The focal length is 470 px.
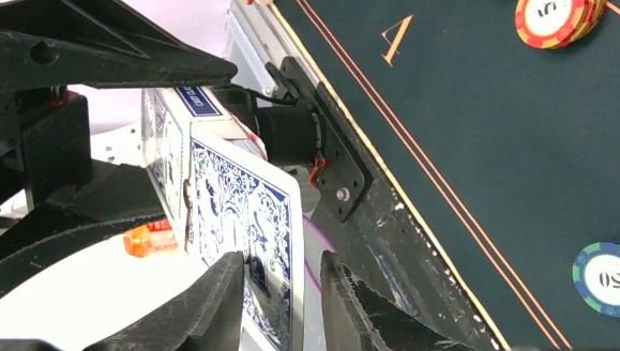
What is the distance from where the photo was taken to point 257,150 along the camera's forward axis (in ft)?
0.531

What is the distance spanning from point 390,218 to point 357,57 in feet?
0.498

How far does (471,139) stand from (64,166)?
10.20 inches

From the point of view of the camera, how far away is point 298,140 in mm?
469

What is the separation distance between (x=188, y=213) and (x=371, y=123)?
10.64 inches

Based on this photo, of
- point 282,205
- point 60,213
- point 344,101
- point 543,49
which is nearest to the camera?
point 282,205

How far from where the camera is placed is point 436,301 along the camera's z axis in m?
0.373

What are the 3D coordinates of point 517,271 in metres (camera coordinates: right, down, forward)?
(0.135, 0.063, 0.308)

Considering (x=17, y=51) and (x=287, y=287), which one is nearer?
(x=287, y=287)

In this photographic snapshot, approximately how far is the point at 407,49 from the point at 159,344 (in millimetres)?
347

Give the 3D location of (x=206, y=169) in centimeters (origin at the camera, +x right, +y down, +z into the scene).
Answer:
(-3.7, -0.2, 16.2)

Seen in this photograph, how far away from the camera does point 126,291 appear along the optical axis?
2.687 feet

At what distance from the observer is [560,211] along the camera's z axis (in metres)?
0.279

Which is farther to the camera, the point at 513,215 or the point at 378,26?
the point at 378,26

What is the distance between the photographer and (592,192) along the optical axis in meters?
0.263

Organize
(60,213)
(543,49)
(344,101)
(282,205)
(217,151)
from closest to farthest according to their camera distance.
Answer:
(282,205), (217,151), (60,213), (543,49), (344,101)

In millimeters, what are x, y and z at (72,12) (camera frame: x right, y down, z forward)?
(-100, -68, 192)

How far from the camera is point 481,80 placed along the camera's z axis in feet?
1.054

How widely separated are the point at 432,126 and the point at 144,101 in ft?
0.723

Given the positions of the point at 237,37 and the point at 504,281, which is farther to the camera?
the point at 237,37

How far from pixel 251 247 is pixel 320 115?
13.89 inches

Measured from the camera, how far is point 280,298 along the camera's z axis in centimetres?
13.0

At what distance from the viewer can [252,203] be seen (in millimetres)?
137
